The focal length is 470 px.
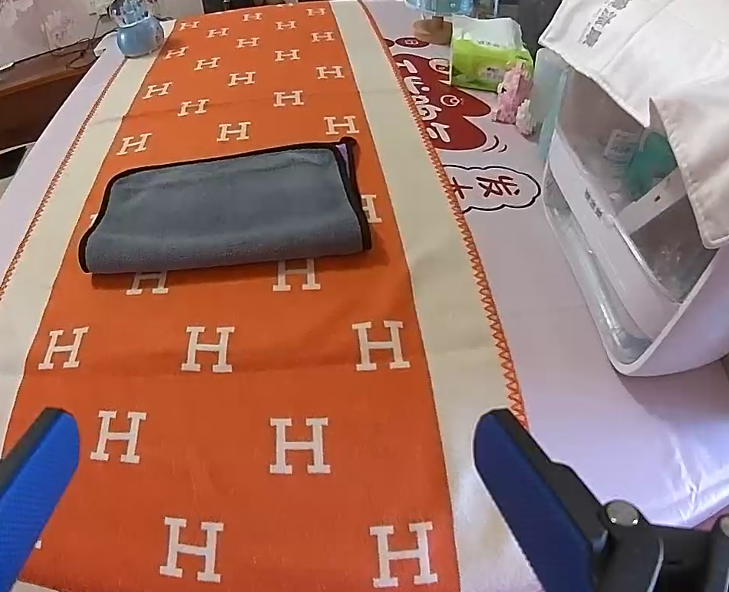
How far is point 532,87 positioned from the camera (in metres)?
0.58

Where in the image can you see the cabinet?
(682, 223)

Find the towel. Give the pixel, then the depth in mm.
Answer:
[225, 215], 472 mm

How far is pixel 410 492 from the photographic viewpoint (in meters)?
0.32

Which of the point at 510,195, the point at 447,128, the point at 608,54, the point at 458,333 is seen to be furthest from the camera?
the point at 447,128

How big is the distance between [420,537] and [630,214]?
0.29 m

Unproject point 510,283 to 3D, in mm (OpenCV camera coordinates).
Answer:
(144, -11, 445)

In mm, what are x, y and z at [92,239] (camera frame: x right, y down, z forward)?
(-278, -57, 422)

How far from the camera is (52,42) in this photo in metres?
1.87

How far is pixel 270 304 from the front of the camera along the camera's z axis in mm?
420

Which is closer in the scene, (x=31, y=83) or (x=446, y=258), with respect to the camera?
(x=446, y=258)

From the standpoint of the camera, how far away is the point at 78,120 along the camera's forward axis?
647 millimetres

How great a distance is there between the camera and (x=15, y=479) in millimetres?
71

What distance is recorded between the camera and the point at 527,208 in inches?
20.28

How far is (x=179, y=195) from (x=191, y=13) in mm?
2080

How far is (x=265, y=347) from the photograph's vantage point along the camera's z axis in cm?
39.2

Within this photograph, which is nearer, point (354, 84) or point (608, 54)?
point (608, 54)

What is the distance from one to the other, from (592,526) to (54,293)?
20.00 inches

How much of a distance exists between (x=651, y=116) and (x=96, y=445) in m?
0.47
